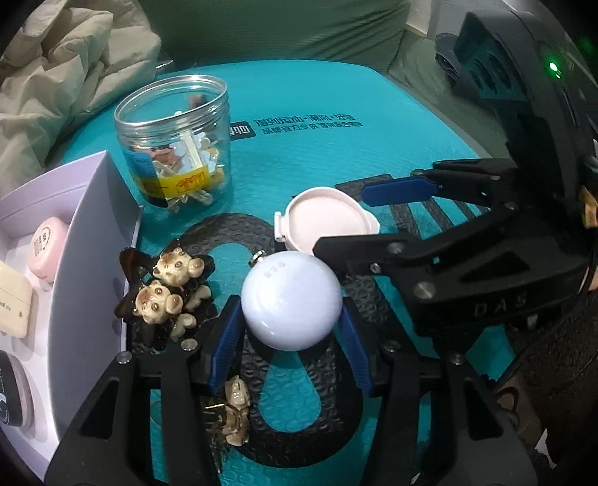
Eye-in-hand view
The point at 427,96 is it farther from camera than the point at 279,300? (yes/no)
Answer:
Yes.
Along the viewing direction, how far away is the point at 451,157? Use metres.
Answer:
Roughly 0.275 metres.
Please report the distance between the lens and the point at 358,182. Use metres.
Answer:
Roughly 0.204 metres.
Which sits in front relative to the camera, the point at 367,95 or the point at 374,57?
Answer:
The point at 367,95.
